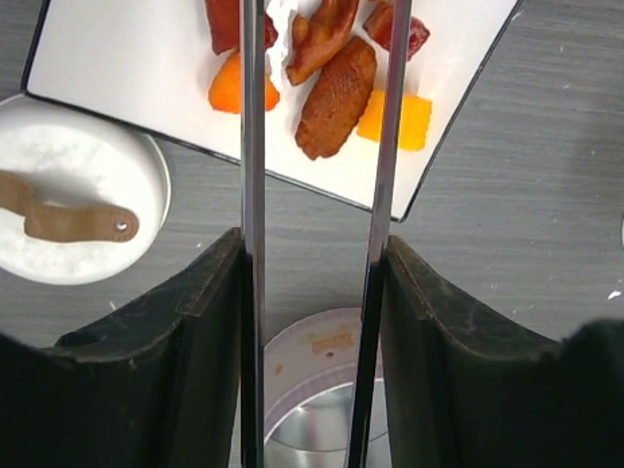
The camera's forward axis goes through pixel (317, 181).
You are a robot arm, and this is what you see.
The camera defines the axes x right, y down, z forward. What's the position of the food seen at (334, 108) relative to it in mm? 8, -38, 274
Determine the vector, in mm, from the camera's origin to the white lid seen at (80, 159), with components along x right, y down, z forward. -119, -11, 263
